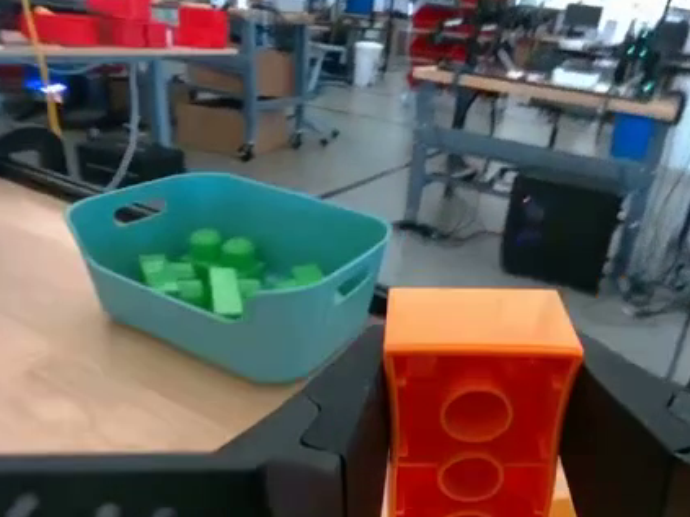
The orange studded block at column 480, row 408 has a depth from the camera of 0.08 m.
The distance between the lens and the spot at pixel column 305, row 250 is 0.44 m.
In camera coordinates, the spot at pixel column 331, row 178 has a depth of 3.44 m.
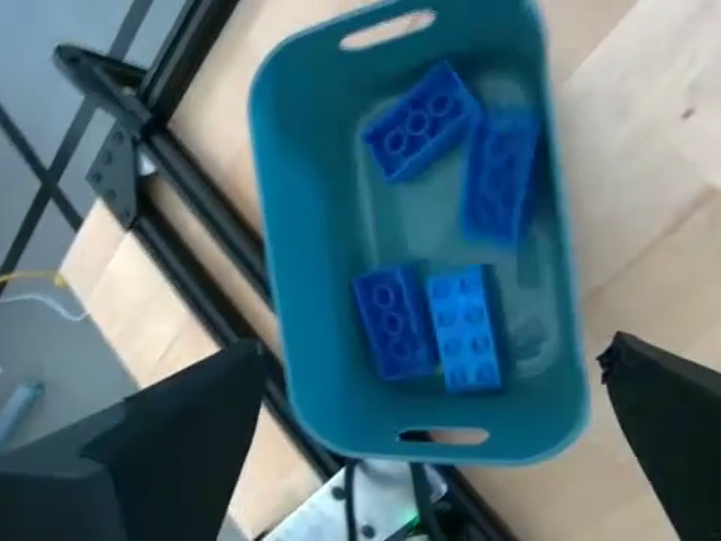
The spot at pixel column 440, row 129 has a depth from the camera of 0.26 m.
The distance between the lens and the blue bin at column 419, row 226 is 0.29 m.
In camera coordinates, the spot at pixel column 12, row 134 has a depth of 1.87 m.
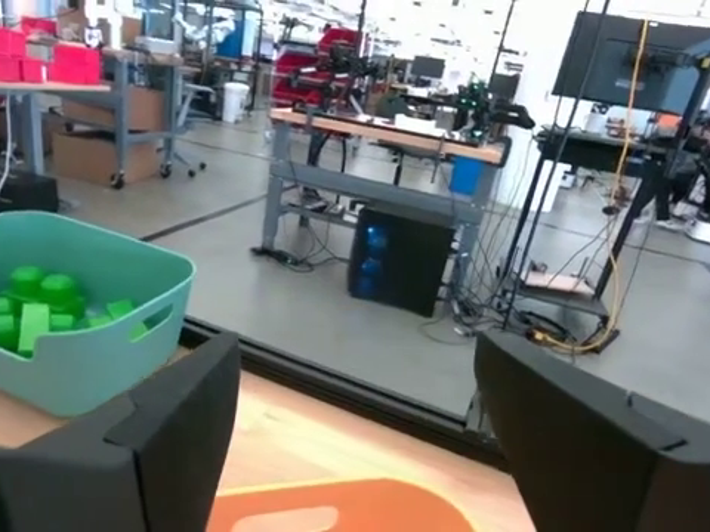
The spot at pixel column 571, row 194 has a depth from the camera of 5.04 m.
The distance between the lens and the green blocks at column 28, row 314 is 0.33 m.
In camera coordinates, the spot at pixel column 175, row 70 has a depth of 3.44 m.
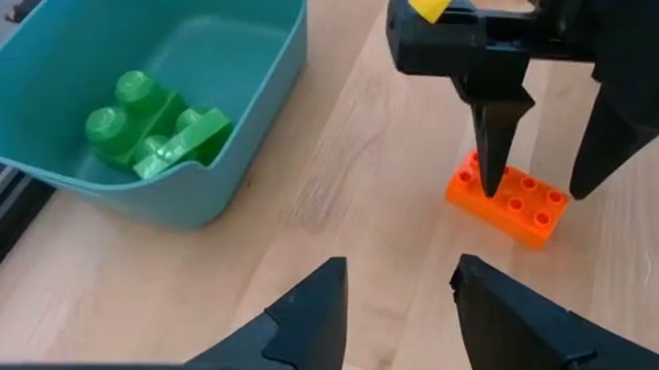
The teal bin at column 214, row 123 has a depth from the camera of 0.27 m.
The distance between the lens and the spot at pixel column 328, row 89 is 0.32 m.
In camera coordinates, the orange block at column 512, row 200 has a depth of 0.24 m.
